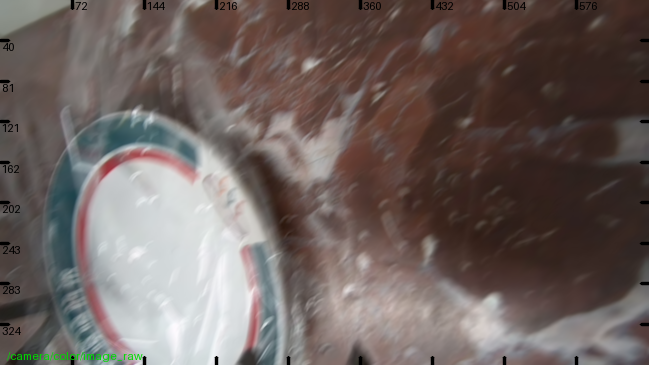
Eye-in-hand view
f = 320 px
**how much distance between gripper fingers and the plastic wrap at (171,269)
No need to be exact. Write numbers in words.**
Twelve centimetres

